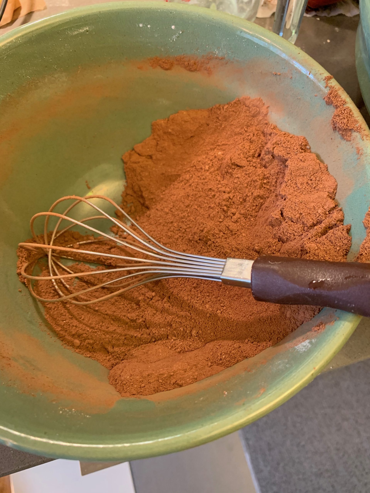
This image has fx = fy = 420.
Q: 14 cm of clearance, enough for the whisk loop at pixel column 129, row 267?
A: Yep.
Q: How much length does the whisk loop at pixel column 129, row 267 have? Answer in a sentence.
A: The estimate for the length of the whisk loop at pixel column 129, row 267 is 13.0 cm.
